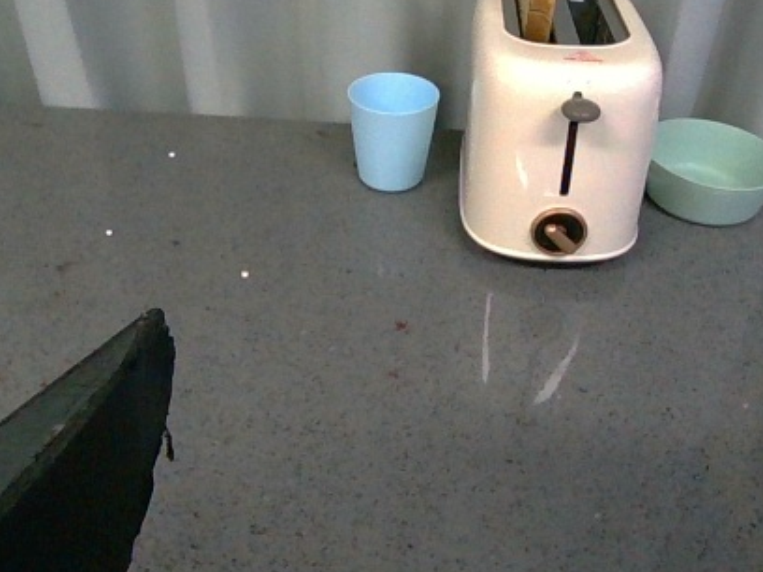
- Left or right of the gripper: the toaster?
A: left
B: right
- B
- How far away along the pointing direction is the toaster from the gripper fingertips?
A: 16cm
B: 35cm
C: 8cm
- B
